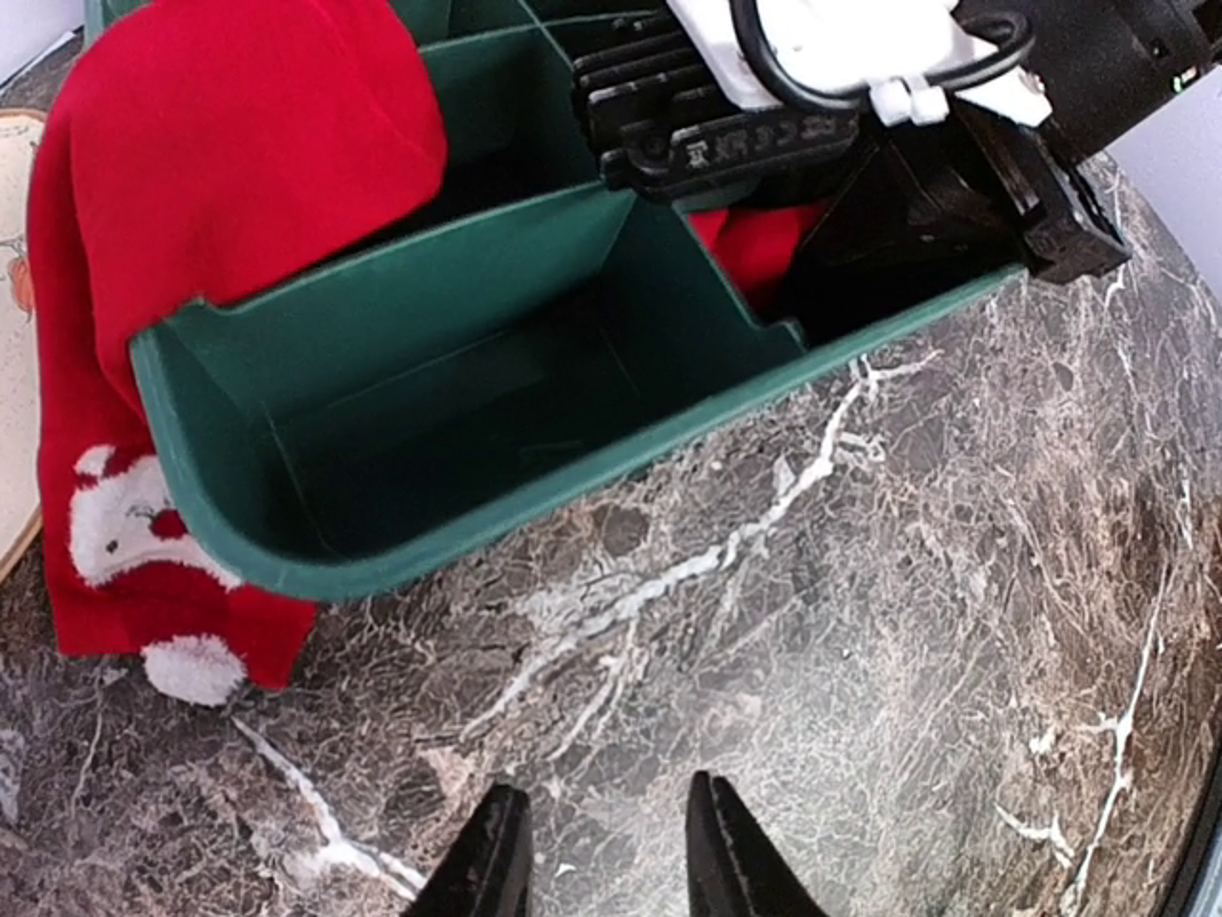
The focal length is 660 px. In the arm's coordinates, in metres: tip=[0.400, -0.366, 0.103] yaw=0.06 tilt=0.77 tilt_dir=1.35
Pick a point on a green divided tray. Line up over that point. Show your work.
Green divided tray: pixel (358, 425)
Where the gripper would land: (528, 744)
Offset right in the picture ≈ -0.051 m
Offset up in the picture ≈ 0.088 m
Picture right, in the arm's axes = (cos(yaw), sin(yaw)) = (cos(0.06), sin(0.06)) = (0.998, 0.060)
Picture up, in the arm's axes = (-sin(yaw), cos(yaw)) = (-0.060, 0.998)
Move = offset right × picture right + offset up × picture up = -0.051 × (0.998, 0.060) + 0.088 × (-0.060, 0.998) = (-0.056, 0.085) m
Goal = tip + move = (0.400, -0.366) + (-0.056, 0.085) = (0.344, -0.281) m
Length of the move = √((-0.056)² + 0.085²) = 0.102 m
Already lined up (within 0.02 m)? 0.102 ≥ 0.02, so no
